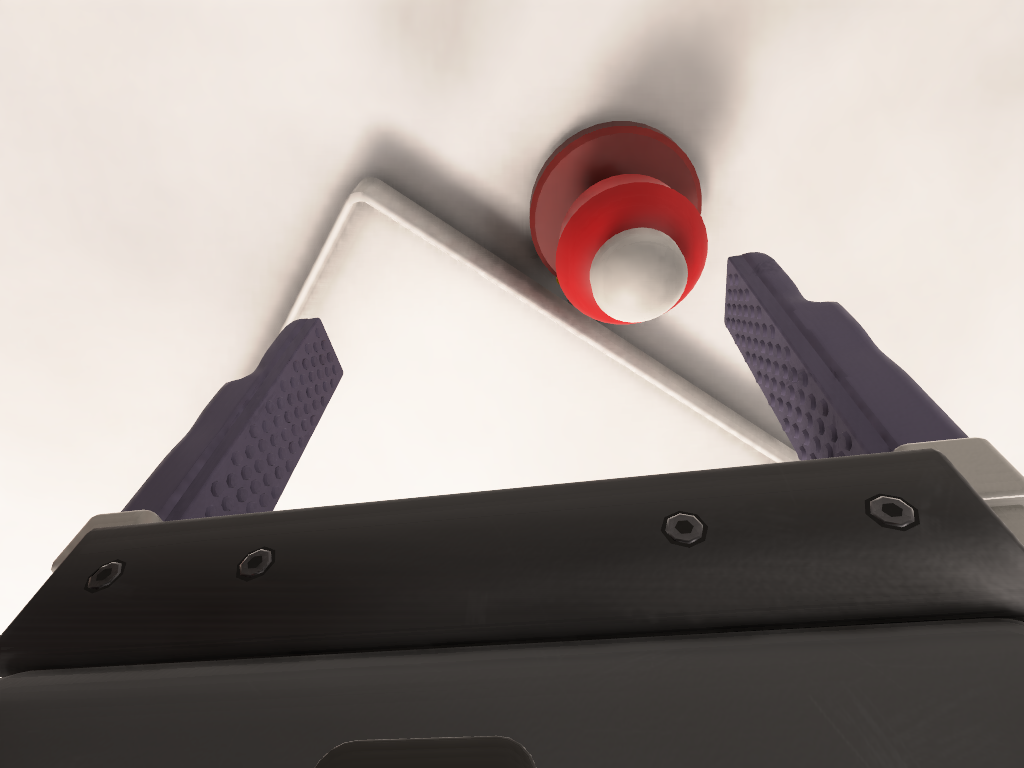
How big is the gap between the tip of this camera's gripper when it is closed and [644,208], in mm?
49

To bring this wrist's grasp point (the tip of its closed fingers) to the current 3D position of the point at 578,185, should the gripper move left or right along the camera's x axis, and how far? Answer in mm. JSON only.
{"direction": "right", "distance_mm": 22}

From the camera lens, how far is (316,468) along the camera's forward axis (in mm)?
292

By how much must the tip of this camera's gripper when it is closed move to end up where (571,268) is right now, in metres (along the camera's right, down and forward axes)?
(0.017, -0.018, 0.017)

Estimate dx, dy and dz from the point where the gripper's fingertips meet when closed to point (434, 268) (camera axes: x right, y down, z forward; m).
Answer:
(-0.034, -0.029, 0.070)

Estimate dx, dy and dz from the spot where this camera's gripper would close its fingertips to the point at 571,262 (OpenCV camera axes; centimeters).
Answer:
(1.6, -1.9, 1.6)

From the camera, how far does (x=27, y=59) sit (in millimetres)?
183

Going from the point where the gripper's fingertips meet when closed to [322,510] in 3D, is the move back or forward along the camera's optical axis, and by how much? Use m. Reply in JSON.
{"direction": "back", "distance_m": 0.081}

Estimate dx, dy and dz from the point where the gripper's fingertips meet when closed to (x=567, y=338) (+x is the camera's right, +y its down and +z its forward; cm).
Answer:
(2.3, -0.2, 8.9)

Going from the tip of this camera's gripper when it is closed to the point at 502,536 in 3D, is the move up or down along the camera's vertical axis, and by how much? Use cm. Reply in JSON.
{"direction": "down", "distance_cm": 3.6}

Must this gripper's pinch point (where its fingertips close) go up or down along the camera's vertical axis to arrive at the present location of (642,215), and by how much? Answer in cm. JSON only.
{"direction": "up", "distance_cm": 3.1}

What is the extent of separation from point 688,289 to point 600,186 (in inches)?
1.69

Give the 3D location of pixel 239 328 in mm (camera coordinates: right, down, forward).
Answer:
(-123, -25, 244)

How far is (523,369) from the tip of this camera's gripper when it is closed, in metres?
0.100

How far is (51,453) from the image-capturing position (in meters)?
0.293

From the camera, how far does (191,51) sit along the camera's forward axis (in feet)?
0.593

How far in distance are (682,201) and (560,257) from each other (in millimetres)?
39

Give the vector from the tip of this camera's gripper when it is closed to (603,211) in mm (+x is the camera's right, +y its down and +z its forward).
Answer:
(25, -32, 7)

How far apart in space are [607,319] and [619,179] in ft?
0.144

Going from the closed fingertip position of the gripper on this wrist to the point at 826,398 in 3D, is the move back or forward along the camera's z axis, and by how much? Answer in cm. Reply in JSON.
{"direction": "back", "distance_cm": 6.1}
